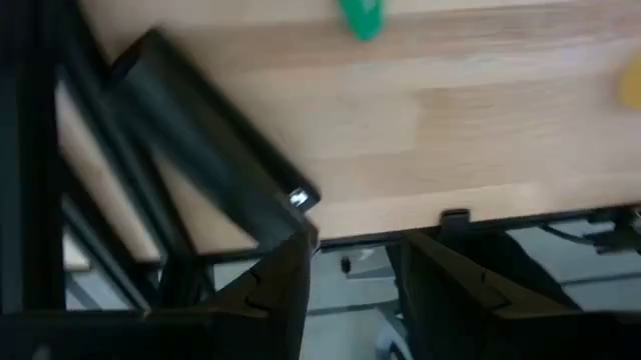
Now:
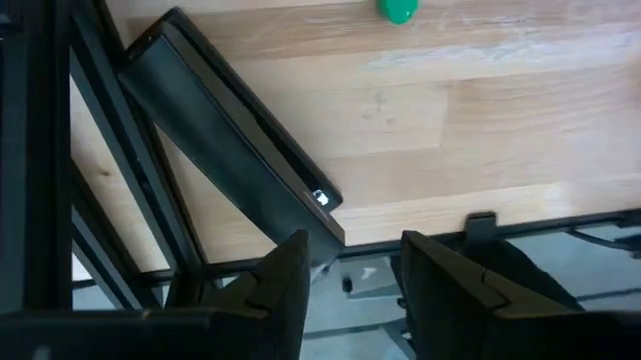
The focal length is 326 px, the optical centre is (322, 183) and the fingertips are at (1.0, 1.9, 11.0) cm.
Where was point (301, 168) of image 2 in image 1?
[278, 173]
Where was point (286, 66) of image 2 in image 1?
[263, 78]
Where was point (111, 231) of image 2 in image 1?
[108, 226]
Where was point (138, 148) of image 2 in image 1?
[128, 152]
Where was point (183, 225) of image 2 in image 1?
[173, 221]
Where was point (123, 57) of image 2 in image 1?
[109, 73]
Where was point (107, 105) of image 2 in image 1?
[98, 117]
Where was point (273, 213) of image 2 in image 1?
[254, 214]
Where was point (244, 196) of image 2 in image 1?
[227, 200]
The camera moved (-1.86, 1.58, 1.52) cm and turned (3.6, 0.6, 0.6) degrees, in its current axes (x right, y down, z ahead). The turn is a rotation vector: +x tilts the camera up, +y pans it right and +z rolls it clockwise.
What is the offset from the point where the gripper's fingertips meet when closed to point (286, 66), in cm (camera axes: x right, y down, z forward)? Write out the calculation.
Match in image 1: (263, 78)
Lens distortion: small
Corrected for the turn = (263, 78) rotated by (-3.6, -0.6, -0.6) degrees = (260, 101)
Shift in y = 101 - 66 = 35 px
Pixels from centre = 101 - 183 = -82 px
Depth = (focal length * move down - pixels from centre * move ahead) / shift = (326 * 1.58 - (-82) * 1.52) / 35 = (515.08 - (-124.64)) / 35 = 639.72 / 35 = 18.3 cm
Right of the camera = (x - centre x) * depth / focal length = (286 - 322) * 18.3 / 326 = -2.0 cm
Down from the camera = (y - centre y) * depth / focal length = (66 - 183) * 18.3 / 326 = -6.6 cm
Offset = (right, down, depth) - fingertips = (-2.0, -6.6, 18.3) - (1.0, 1.9, 11.0) = (-3.0, -8.5, 7.3) cm
Between the fingers? no
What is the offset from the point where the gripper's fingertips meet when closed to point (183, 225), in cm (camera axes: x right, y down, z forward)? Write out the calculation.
Match in image 1: (173, 221)
Lens distortion: small
Corrected for the turn = (173, 221) rotated by (-3.6, -0.6, -0.6) degrees = (168, 244)
Shift in y = 244 - 225 = 19 px
Pixels from centre = 244 - 183 = 61 px
Depth = (focal length * move down - pixels from centre * move ahead) / shift = (326 * 1.58 - 61 * 1.52) / 19 = (515.08 - 92.72) / 19 = 422.36 / 19 = 22.2 cm
Right of the camera = (x - centre x) * depth / focal length = (183 - 322) * 22.2 / 326 = -9.5 cm
Down from the camera = (y - centre y) * depth / focal length = (225 - 183) * 22.2 / 326 = 2.9 cm
Offset = (right, down, depth) - fingertips = (-9.5, 2.9, 22.2) - (1.0, 1.9, 11.0) = (-10.5, 1.0, 11.2) cm
Between the fingers? no
